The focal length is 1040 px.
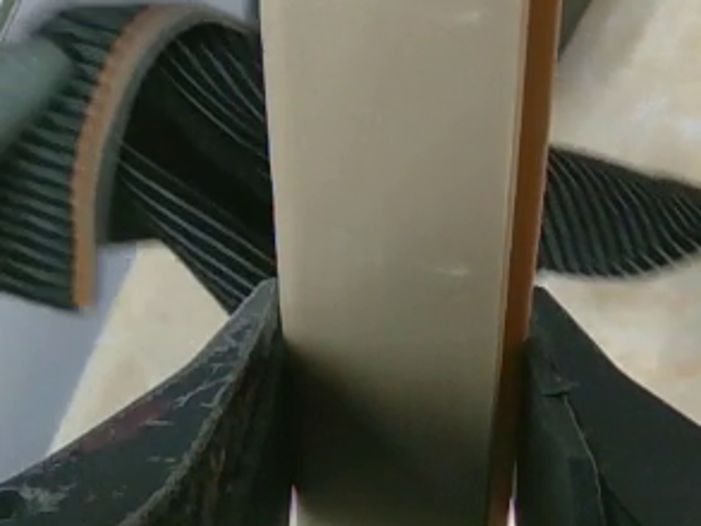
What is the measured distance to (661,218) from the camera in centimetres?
38.8

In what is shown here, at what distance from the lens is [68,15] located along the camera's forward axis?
305 mm

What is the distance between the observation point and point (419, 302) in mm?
110

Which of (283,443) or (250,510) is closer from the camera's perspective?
(250,510)

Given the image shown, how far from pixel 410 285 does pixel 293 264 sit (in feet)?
0.043

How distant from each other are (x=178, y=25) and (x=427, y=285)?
0.710ft

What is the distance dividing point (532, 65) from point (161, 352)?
0.660 m

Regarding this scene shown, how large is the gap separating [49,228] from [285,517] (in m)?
0.194

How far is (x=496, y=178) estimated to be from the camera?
97mm

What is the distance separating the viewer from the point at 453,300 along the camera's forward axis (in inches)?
4.25

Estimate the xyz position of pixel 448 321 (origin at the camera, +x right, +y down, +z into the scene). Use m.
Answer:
(0.010, 0.006, 0.110)

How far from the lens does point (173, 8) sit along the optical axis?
1.006ft

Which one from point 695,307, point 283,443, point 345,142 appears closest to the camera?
point 345,142

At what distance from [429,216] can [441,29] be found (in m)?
0.020

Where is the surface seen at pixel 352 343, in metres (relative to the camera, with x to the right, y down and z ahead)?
(0.001, 0.009, 0.116)

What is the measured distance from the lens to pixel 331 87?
98 millimetres

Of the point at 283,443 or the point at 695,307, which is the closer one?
the point at 283,443

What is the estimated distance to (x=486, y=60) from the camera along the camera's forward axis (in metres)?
0.091

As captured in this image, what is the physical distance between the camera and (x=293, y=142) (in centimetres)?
10.3

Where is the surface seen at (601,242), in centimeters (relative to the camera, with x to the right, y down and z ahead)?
(9.3, -0.8, 37.7)

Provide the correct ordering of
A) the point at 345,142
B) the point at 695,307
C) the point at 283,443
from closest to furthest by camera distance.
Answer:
the point at 345,142
the point at 283,443
the point at 695,307

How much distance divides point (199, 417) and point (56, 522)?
2.6 cm
